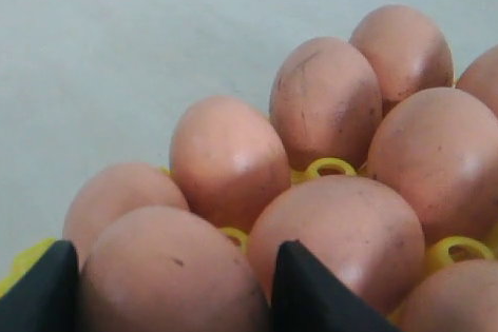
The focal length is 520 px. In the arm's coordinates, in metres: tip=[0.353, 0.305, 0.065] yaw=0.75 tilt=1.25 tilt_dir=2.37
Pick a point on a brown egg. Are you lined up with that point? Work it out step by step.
Brown egg: at (173, 314)
Going straight down, the gripper lands at: (178, 277)
Error right in the image ≈ 0.001 m
Error up in the image ≈ -0.020 m
Image right, in the arm's axes = (cos(yaw), sin(yaw)) = (cos(0.75), sin(0.75)) = (0.732, 0.682)
Image up, in the arm's axes = (-sin(yaw), cos(yaw)) = (-0.682, 0.732)
Move = error right × image right + error up × image up = 0.001 × (0.732, 0.682) + (-0.020) × (-0.682, 0.732) = (0.014, -0.014) m
Goal = tip + move = (0.353, 0.305) + (0.014, -0.014) = (0.367, 0.291) m
Length of the move = √(0.014² + (-0.014)²) = 0.01980 m
Lined up (within 0.02 m)? 0.01980 < 0.02, so yes
